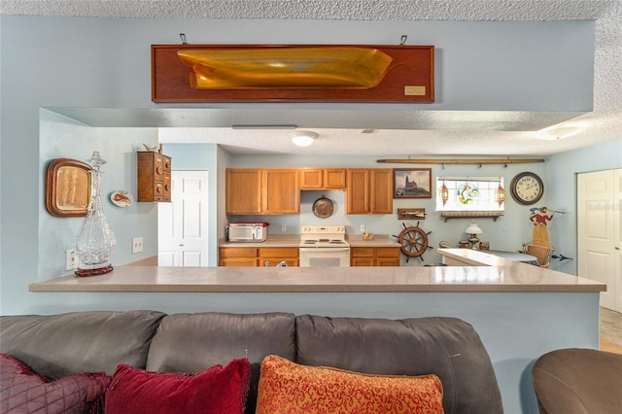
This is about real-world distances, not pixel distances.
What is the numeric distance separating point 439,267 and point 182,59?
73.9 inches

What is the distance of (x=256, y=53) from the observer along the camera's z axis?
1.31 metres

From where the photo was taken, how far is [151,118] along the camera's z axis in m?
1.51

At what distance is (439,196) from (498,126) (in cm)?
341

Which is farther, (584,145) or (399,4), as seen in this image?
(584,145)

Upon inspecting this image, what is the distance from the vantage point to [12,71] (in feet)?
4.57

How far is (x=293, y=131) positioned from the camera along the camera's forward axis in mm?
3246

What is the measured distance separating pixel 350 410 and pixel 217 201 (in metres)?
3.56

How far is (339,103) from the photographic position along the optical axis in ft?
4.61

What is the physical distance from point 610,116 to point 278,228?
4.34 meters

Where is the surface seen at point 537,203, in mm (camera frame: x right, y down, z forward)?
(4030, -60, 4801)

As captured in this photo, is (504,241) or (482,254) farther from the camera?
(504,241)

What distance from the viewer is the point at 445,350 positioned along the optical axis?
1021mm

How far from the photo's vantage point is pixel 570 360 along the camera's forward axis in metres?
1.12

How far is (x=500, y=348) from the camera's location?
1.40 m

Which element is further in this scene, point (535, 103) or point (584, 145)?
point (584, 145)

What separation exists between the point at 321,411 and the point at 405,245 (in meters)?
4.18

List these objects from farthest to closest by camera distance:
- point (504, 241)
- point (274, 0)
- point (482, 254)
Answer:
point (504, 241) > point (482, 254) > point (274, 0)

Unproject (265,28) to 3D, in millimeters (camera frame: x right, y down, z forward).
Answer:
(-230, -908, 1376)

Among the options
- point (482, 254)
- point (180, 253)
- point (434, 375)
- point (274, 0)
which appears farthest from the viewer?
point (180, 253)

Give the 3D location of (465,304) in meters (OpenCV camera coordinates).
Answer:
(0.80, 0.51, 1.40)

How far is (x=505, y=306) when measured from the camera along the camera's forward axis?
1.40m

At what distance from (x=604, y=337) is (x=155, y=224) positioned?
485 centimetres
